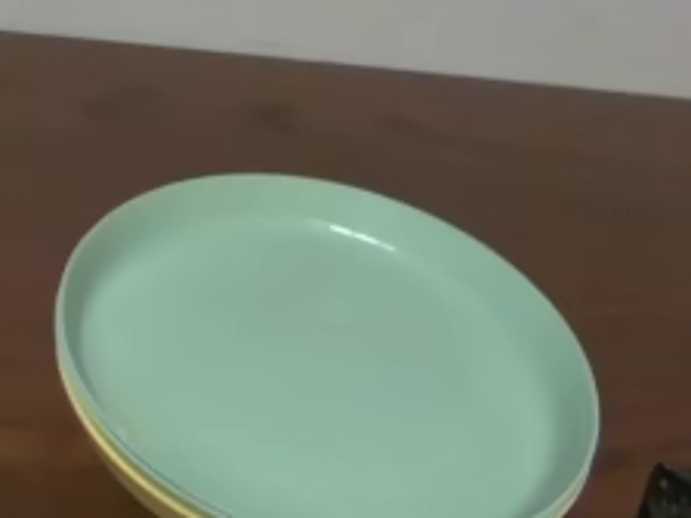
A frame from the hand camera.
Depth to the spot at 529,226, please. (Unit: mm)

Around 511 millimeters

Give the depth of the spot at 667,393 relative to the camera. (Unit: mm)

Around 423 millimeters

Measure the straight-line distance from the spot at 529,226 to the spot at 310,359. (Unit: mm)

Around 173 millimeters

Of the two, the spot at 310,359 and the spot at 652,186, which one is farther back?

The spot at 652,186

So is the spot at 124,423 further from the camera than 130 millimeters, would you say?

Yes

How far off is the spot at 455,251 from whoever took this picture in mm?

Around 426 millimeters

